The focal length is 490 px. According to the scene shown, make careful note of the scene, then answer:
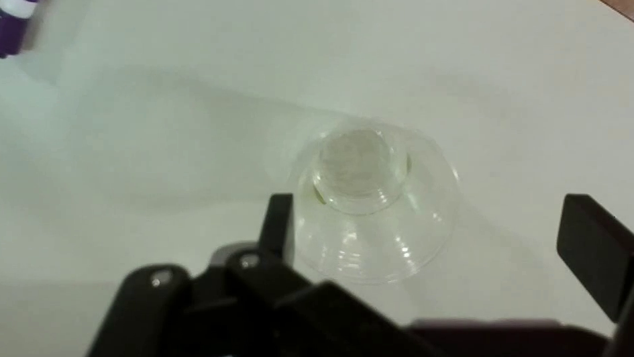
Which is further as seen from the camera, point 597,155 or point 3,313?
point 3,313

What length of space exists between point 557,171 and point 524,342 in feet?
0.925

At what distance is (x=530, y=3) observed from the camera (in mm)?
295

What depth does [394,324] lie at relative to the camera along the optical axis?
0.089 metres

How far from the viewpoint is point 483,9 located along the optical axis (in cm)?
29.5

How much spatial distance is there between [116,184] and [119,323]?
0.252 meters

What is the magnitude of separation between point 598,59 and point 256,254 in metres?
0.290

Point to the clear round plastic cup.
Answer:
[377, 213]

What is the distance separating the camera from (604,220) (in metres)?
0.134

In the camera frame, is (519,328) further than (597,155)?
No

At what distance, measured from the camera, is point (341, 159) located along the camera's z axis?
12.98 inches

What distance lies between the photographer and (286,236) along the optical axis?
131 millimetres

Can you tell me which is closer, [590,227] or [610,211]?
[590,227]

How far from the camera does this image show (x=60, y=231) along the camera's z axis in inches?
13.37

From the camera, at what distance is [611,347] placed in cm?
7.8

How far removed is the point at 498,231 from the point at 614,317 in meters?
0.233

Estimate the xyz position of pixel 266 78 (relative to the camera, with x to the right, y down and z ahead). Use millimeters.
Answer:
(-32, -63, 307)

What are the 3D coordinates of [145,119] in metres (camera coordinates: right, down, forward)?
(-0.108, -0.037, 0.313)
